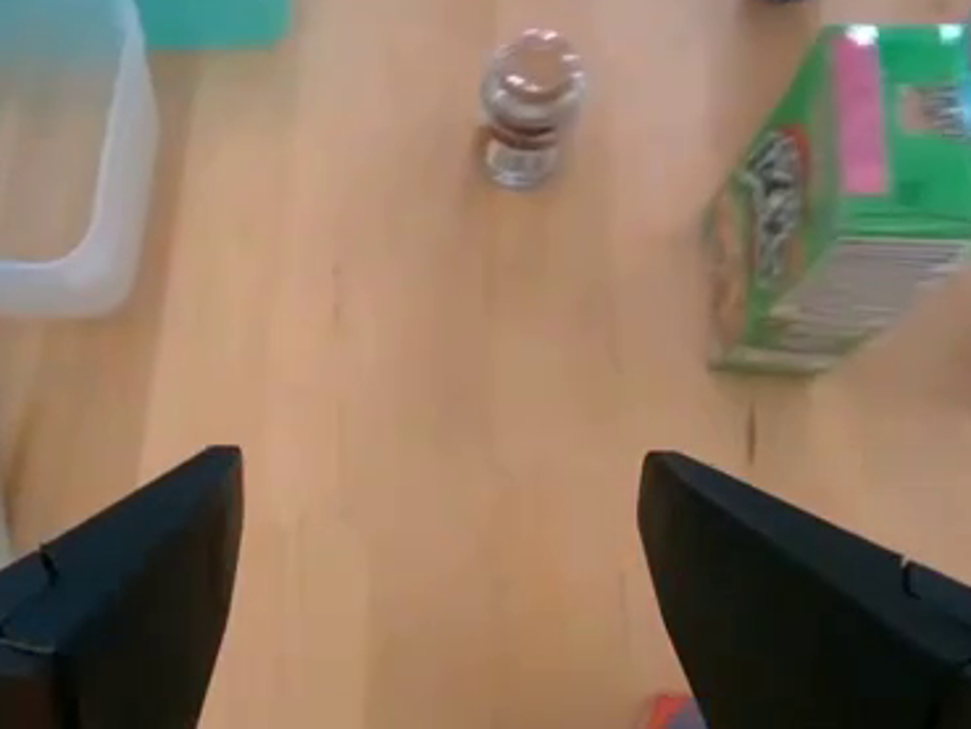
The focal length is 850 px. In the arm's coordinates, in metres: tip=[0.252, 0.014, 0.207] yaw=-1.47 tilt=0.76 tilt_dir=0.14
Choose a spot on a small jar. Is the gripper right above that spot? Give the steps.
Small jar: pixel (530, 106)
Where the gripper would land: (417, 629)
Offset right in the picture ~ 0.048 m
Offset up in the picture ~ 0.184 m
Picture right, in the arm's axes = (cos(yaw), sin(yaw)) = (cos(-1.47), sin(-1.47)) = (0.101, -0.995)
Picture up, in the arm's axes = (-sin(yaw), cos(yaw)) = (0.995, 0.101)
Move = offset right * picture right + offset up * picture up = 0.048 * (0.101, -0.995) + 0.184 * (0.995, 0.101) = (0.188, -0.029) m
Target = tip + move = (0.252, 0.014) + (0.188, -0.029) = (0.440, -0.015) m
Distance to move = sqrt(0.188**2 + (-0.029)**2) = 0.190 m
Lined up (within 0.02 m)? 0.190 >= 0.02, so no
